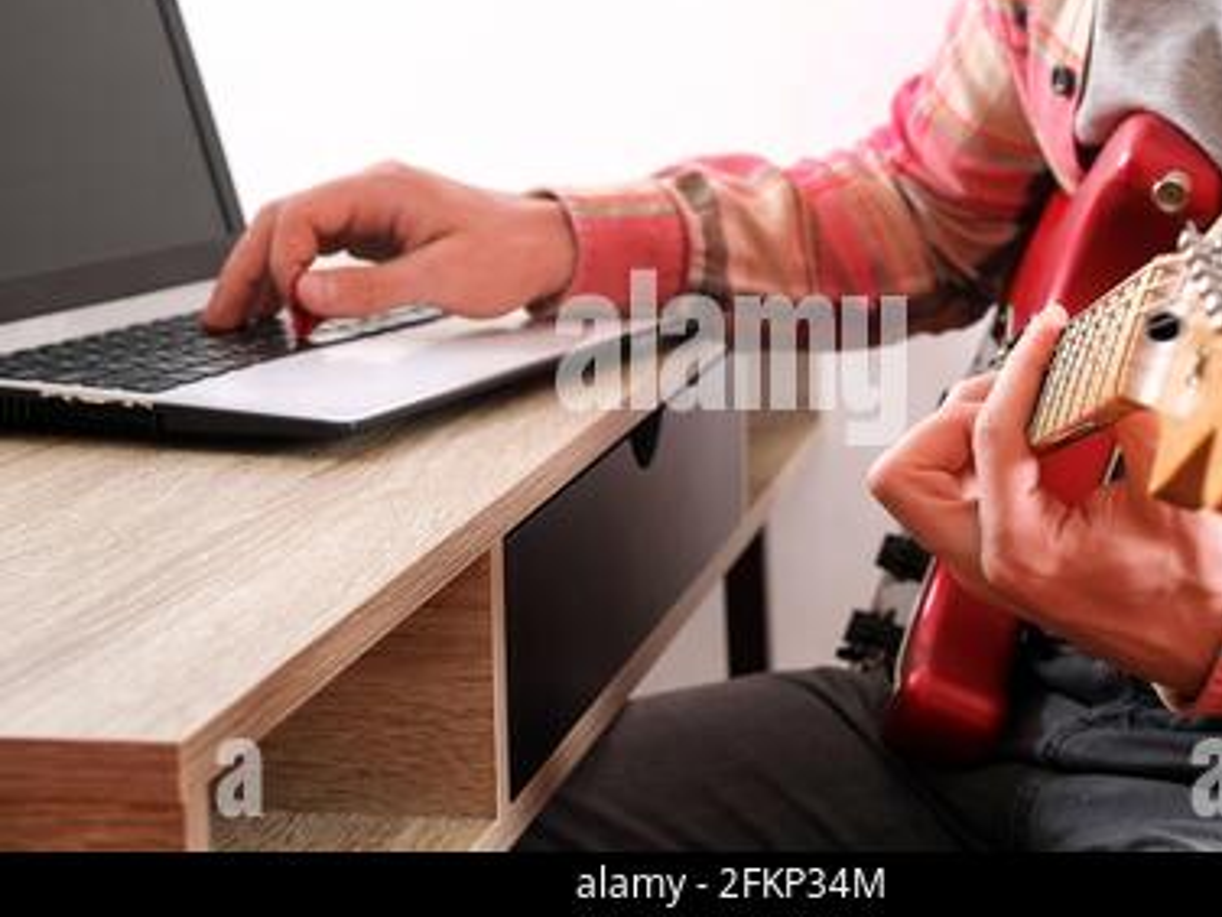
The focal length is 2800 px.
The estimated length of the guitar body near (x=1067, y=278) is 1.4 ft.
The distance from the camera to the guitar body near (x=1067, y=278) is 5.8 ft.
